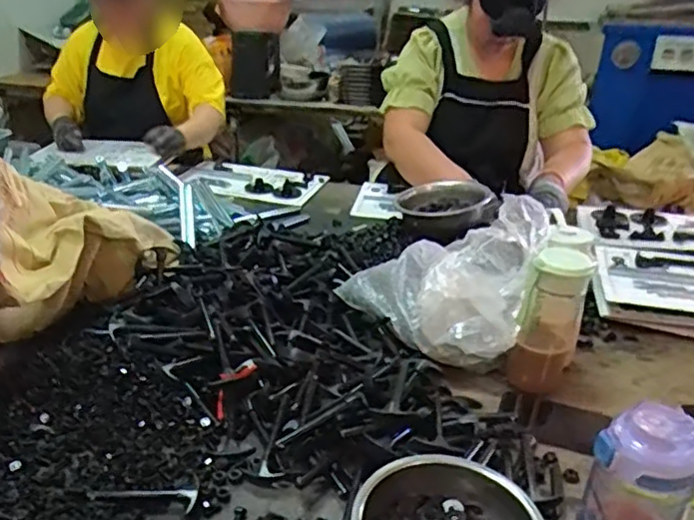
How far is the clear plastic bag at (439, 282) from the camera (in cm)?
92.0
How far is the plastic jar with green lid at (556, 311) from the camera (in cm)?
85.5
